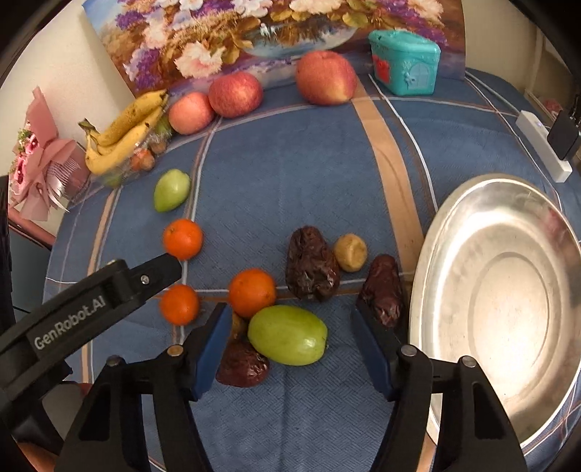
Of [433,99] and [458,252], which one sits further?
[433,99]

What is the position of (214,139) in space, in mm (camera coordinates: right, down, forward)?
(-102, -149, 265)

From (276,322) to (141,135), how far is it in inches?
13.10

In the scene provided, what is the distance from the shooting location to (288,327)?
5.06 inches

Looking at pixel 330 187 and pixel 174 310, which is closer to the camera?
pixel 174 310

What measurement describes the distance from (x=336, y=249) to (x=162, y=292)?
17.7cm

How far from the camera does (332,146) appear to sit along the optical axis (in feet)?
0.665

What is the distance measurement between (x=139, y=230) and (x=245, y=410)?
0.813 feet

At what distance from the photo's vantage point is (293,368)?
0.147m

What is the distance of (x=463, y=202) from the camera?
0.127m

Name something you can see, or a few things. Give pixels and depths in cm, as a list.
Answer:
- small tan fruit (350, 252): 14.9 cm

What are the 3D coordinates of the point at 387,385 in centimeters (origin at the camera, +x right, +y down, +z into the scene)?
(3.5, 4.8, 6.3)

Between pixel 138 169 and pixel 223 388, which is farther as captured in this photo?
pixel 138 169

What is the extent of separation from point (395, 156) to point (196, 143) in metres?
0.262

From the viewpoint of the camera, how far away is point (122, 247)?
0.815 ft

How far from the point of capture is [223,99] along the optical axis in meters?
0.242

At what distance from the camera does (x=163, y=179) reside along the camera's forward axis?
0.711ft

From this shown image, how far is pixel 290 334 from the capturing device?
0.127 meters
